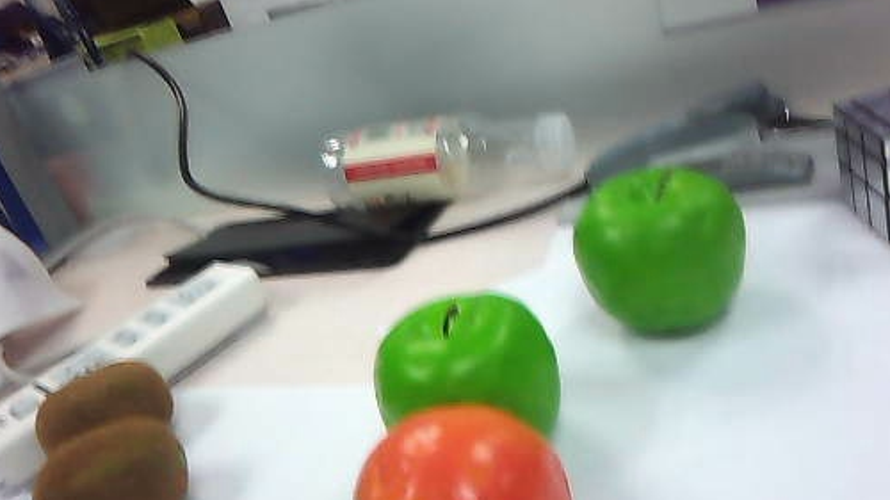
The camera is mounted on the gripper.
[request] Teleop here, how wide is the green apple near <661, 233> so I can set the jaws?
A) 44 mm B) 77 mm C) 25 mm
[reply] B)
